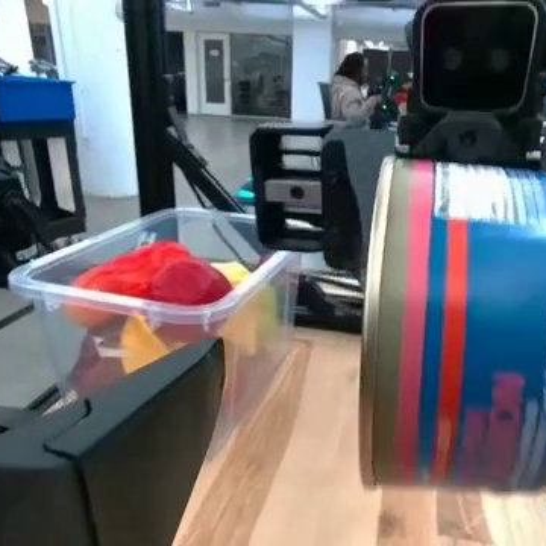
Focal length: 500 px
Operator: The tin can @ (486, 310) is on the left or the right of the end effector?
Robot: right
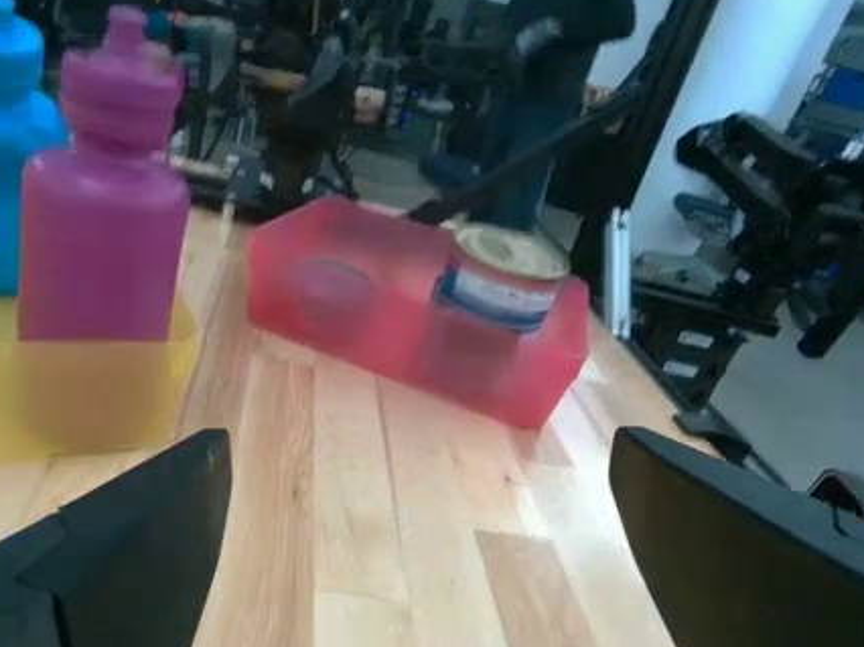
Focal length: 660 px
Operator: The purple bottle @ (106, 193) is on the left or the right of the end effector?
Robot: left
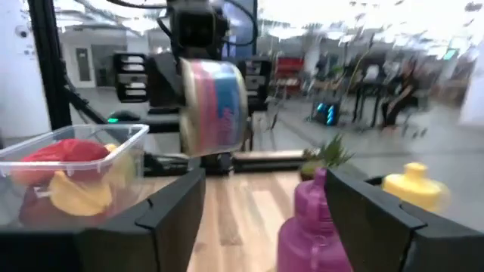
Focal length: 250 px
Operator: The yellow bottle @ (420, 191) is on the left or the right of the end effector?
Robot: right
